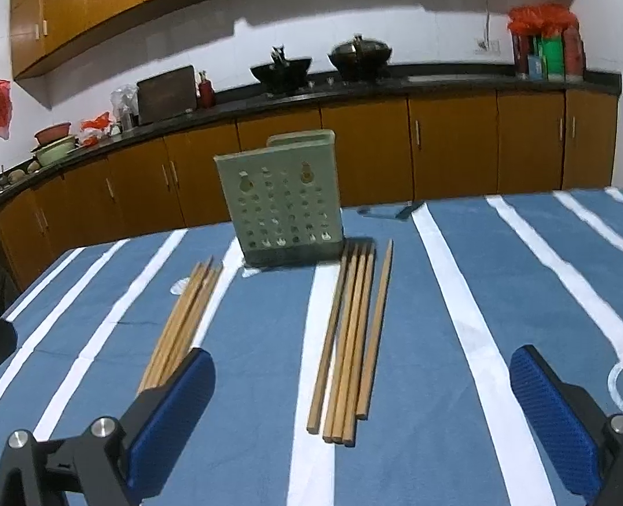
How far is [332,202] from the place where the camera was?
402 millimetres

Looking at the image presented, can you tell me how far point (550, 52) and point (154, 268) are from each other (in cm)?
217.8

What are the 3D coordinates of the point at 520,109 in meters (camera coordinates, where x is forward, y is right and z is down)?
(1.351, 0.953, -0.683)

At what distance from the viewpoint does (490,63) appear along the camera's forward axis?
5.705 feet

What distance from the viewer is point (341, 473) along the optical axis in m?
0.193

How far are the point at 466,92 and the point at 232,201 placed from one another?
1385mm

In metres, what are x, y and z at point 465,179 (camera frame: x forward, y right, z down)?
(1.552, 0.722, -0.355)

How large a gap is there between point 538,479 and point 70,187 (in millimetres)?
2299

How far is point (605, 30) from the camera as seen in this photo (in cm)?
112.8

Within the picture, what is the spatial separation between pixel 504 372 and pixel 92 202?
2.127 metres

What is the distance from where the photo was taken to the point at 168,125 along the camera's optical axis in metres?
1.572

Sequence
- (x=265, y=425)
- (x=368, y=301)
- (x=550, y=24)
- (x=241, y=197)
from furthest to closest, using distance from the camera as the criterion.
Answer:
(x=550, y=24)
(x=241, y=197)
(x=368, y=301)
(x=265, y=425)

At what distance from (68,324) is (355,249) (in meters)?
0.407

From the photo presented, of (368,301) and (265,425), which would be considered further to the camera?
(368,301)

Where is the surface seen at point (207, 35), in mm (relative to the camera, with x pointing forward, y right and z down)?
(1828, -687, -1320)

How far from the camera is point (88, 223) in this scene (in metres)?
1.834

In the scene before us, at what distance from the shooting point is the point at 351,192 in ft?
5.385

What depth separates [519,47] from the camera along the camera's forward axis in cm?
156.4

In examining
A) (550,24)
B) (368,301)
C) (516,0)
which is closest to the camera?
(368,301)

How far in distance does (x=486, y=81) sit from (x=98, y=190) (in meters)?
2.071

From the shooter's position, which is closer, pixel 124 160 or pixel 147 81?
pixel 124 160

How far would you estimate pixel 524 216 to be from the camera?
45.8cm

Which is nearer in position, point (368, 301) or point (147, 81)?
point (368, 301)
